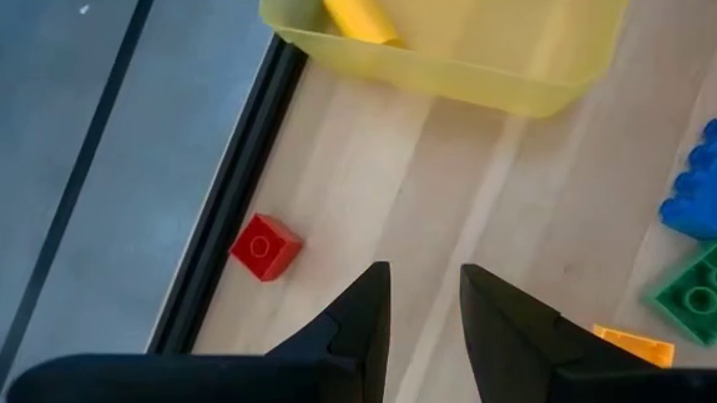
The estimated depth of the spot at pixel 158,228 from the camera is 1.346m.
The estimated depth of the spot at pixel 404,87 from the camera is 0.270m.
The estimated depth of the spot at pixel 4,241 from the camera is 1.597m.
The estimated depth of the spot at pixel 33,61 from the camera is 1.685m.
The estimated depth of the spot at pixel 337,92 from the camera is 0.285m.
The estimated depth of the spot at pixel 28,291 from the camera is 1.509m.
